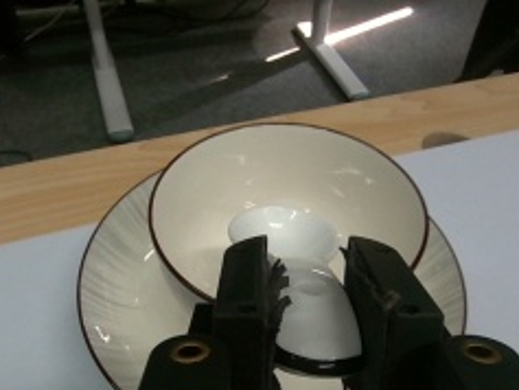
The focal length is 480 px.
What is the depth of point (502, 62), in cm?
123.3
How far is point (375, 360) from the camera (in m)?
0.082
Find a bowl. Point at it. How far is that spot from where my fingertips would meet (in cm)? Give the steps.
Where the fingertips would meet: pixel (303, 294), depth ≈ 11.4 cm
Bowl: pixel (298, 169), depth ≈ 23.6 cm
Forward = object depth − fingertip depth = 23.6 − 11.4 = 12.2 cm
Right of the fingertips ≈ 0.8 cm
Down from the fingertips ≈ -5.4 cm
Total distance = √(forward² + right² + down²) = √(12.2² + 0.8² + (-5.4)²) = 13.4 cm
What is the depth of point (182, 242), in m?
0.210
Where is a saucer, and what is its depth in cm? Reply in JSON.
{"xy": [134, 301], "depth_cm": 23.1}
